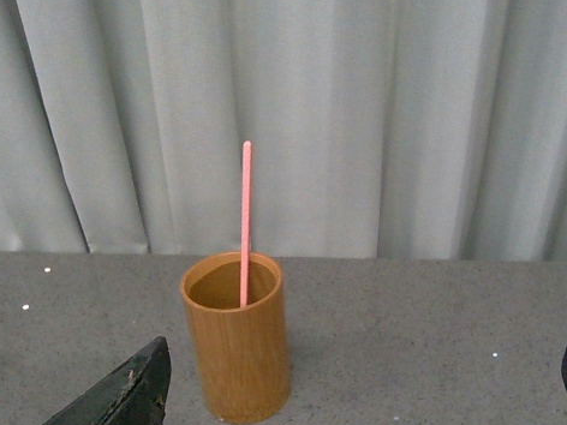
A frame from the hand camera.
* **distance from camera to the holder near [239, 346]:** 36.6 centimeters
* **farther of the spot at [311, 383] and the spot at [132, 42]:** the spot at [132, 42]
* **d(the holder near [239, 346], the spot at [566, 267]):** 47.9 centimeters
